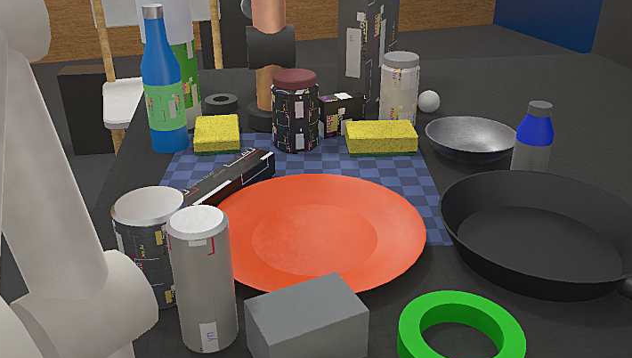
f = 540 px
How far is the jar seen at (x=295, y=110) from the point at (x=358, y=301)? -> 42.4 cm
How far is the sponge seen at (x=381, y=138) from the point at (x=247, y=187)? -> 24.2 cm
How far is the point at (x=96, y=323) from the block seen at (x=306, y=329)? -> 17.6 cm
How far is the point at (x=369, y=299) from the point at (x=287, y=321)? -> 13.4 cm
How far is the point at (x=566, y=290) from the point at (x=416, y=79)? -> 48.1 cm
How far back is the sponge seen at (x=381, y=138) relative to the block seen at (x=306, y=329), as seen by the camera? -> 40.4 cm
